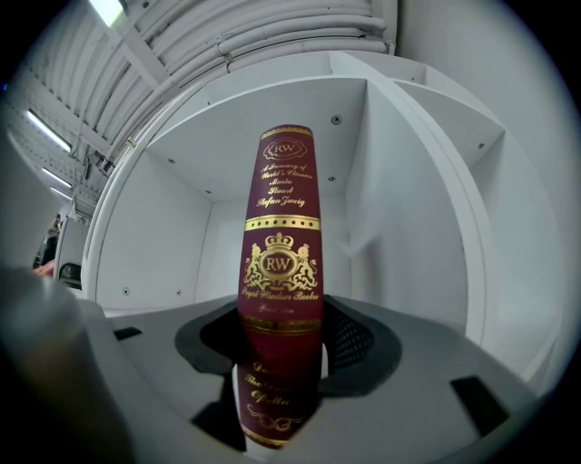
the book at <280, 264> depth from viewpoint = 0.066m
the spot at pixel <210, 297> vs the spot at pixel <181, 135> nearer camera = the spot at pixel <181, 135>
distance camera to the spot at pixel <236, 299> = 0.079m
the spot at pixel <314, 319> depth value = 0.064m
